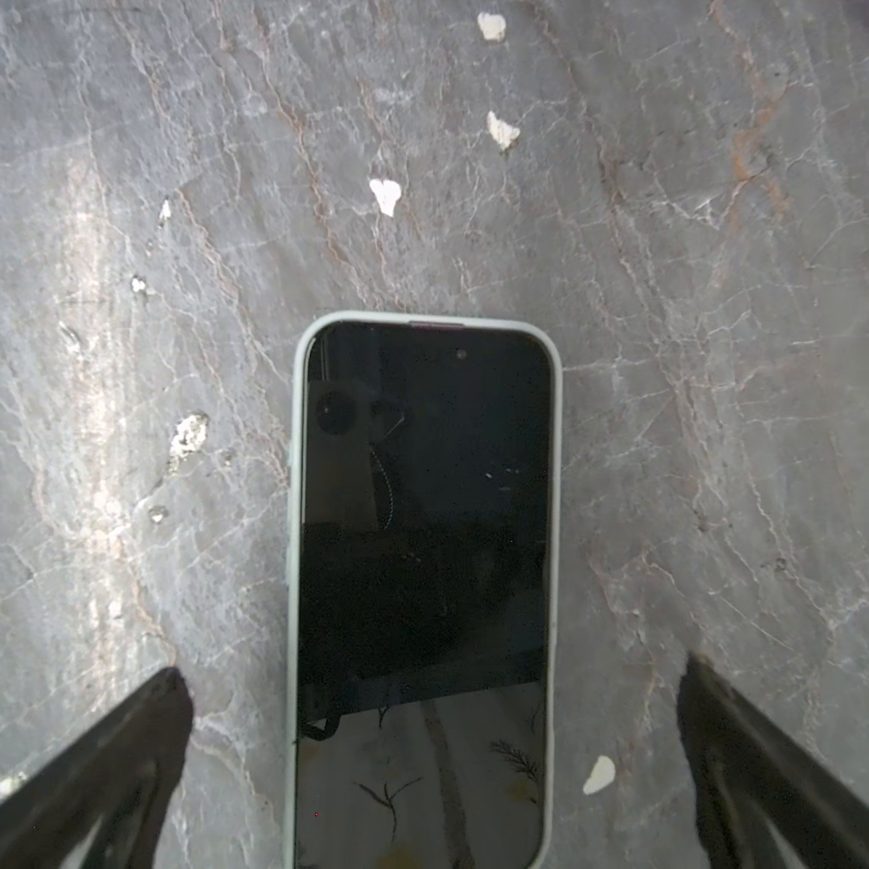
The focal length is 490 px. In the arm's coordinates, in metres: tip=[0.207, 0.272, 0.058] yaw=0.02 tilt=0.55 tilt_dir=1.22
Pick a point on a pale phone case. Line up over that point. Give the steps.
Pale phone case: pixel (458, 324)
Where the gripper would land: (391, 616)
Error right in the picture ≈ 0.018 m
Error up in the picture ≈ 0.076 m
Picture right, in the arm's axes = (cos(yaw), sin(yaw)) = (cos(0.02), sin(0.02)) = (1.000, 0.020)
Picture up, in the arm's axes = (-sin(yaw), cos(yaw)) = (-0.020, 1.000)
Move = error right · picture right + error up · picture up = 0.018 · (1.000, 0.020) + 0.076 · (-0.020, 1.000) = (0.016, 0.076) m
Goal = tip + move = (0.207, 0.272) + (0.016, 0.076) = (0.223, 0.348) m
Distance to move = √(0.016² + 0.076²) = 0.078 m
Lined up before the move (within 0.02 m)? 0.078 ≥ 0.02, so no
